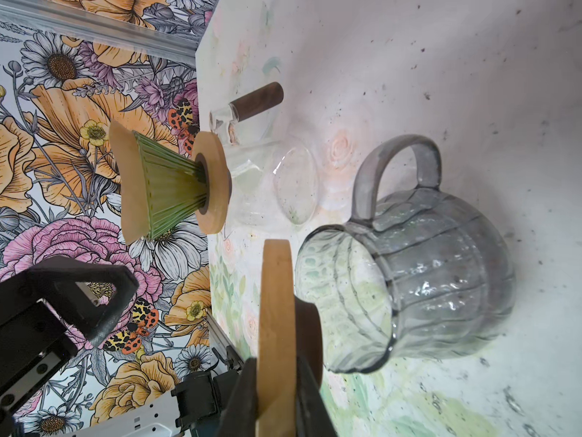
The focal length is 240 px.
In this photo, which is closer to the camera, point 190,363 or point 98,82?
point 98,82

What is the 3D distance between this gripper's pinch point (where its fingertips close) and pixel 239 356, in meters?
0.53

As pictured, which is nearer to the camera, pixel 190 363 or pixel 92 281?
pixel 92 281

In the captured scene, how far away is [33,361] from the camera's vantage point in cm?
14.3

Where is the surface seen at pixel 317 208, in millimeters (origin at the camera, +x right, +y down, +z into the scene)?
(30, -10, 291)

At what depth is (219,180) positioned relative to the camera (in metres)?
0.22

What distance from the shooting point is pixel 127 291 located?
0.461 ft

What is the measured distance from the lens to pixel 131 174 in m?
0.18

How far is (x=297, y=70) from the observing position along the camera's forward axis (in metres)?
0.31

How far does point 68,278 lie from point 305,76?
28.9 centimetres

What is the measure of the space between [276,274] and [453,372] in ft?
0.56

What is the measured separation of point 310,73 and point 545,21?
193mm

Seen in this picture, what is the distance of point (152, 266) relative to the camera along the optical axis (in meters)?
0.69

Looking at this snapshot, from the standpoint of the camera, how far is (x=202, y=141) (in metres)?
0.24

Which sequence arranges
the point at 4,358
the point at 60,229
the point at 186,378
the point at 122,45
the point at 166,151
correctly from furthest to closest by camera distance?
the point at 122,45, the point at 60,229, the point at 186,378, the point at 166,151, the point at 4,358

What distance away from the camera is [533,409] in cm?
14.5

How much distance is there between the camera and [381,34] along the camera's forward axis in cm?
21.3

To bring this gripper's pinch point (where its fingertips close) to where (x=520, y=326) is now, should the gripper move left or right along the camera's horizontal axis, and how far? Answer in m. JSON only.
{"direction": "right", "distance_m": 0.140}

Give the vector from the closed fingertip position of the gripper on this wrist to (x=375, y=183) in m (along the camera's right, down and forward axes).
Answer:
(0.049, -0.071, 0.036)

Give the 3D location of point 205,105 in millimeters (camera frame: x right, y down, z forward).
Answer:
(-221, -267, 626)

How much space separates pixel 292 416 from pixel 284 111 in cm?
32.5

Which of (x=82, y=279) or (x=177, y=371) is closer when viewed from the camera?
(x=82, y=279)

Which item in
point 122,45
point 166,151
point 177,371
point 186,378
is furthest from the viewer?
point 177,371

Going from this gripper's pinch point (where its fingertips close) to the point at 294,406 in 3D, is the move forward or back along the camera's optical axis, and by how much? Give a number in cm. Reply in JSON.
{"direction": "back", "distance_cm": 2.1}

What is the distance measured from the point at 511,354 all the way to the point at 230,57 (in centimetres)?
54.4

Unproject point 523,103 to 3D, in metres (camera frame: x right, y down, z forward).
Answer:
(0.126, -0.059, 0.146)

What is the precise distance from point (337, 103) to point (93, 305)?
267 mm
